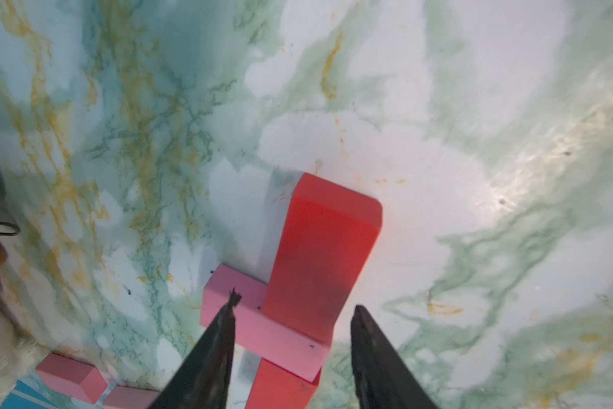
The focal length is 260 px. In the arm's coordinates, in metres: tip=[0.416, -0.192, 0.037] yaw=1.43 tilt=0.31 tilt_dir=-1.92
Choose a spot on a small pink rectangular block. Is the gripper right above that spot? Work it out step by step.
Small pink rectangular block: at (127, 403)
Where the gripper would land: (294, 301)
Offset right in the picture ≈ -0.144 m
Offset up in the picture ≈ -0.163 m
Picture right, in the arm's axes = (cos(yaw), sin(yaw)) = (cos(1.43), sin(1.43)) = (0.140, 0.990)
Picture up, in the arm's axes = (-sin(yaw), cos(yaw)) = (-0.990, 0.140)
Move = offset right × picture right + offset up × picture up = -0.144 × (0.140, 0.990) + (-0.163) × (-0.990, 0.140) = (0.141, -0.165) m
New position = tip + move = (0.416, -0.192) + (0.141, -0.165) = (0.557, -0.357) m
Distance to move = √(0.141² + (-0.165)²) = 0.217 m
Lined up (within 0.02 m)? 0.217 ≥ 0.02, so no
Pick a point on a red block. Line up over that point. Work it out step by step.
Red block: at (281, 393)
Where the gripper would land: (294, 301)
Offset right in the picture ≈ -0.007 m
Offset up in the picture ≈ -0.065 m
Picture right, in the arm's axes = (cos(yaw), sin(yaw)) = (cos(1.43), sin(1.43)) = (0.140, 0.990)
Picture up, in the arm's axes = (-sin(yaw), cos(yaw)) = (-0.990, 0.140)
Move = offset right × picture right + offset up × picture up = -0.007 × (0.140, 0.990) + (-0.065) × (-0.990, 0.140) = (0.063, -0.016) m
New position = tip + move = (0.416, -0.192) + (0.063, -0.016) = (0.479, -0.208) m
Distance to move = √(0.063² + (-0.016)²) = 0.065 m
Already lined up (within 0.02 m)? 0.065 ≥ 0.02, so no
